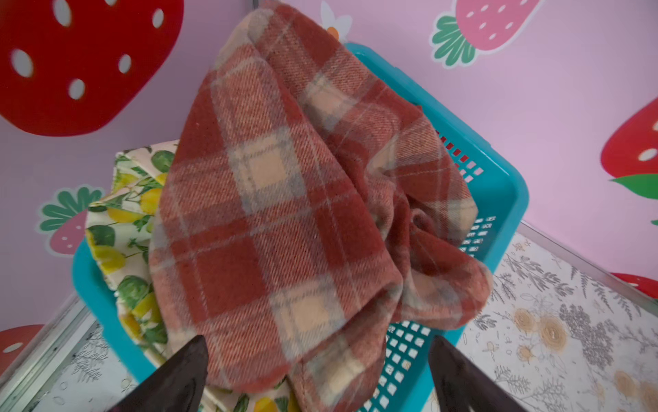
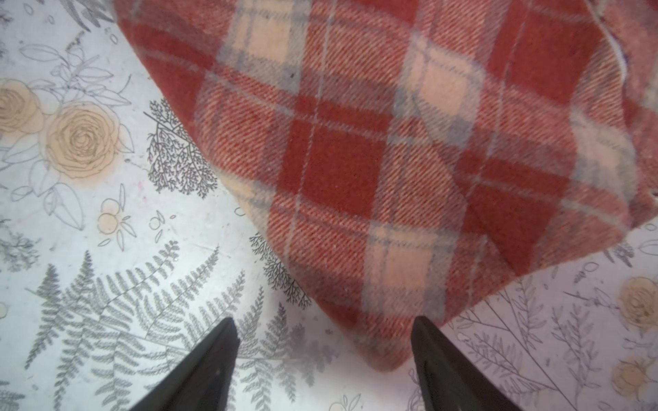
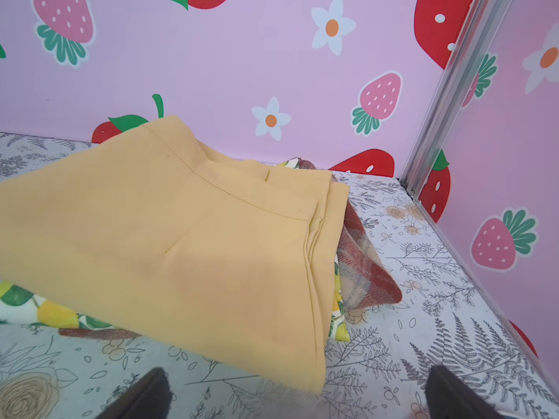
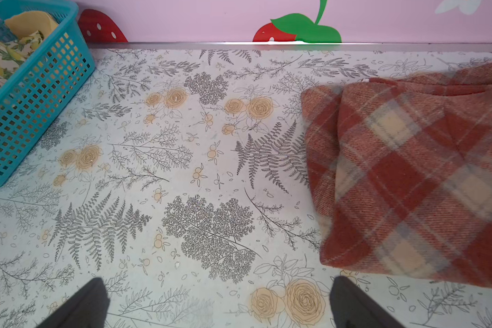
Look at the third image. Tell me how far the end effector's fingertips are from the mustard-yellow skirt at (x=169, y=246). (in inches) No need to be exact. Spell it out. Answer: Five inches.
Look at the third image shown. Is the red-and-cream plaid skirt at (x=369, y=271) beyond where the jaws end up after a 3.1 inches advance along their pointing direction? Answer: Yes.
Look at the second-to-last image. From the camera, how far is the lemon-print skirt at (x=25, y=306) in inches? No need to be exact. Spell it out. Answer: Six inches.
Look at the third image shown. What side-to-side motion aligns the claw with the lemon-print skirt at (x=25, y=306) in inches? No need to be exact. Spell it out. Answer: Left: six inches.
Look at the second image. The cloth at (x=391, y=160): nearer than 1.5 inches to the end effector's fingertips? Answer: No.
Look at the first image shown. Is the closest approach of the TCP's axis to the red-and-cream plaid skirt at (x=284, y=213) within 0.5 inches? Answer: No.
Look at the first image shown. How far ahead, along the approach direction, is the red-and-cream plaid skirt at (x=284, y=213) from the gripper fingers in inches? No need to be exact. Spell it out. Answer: Three inches.
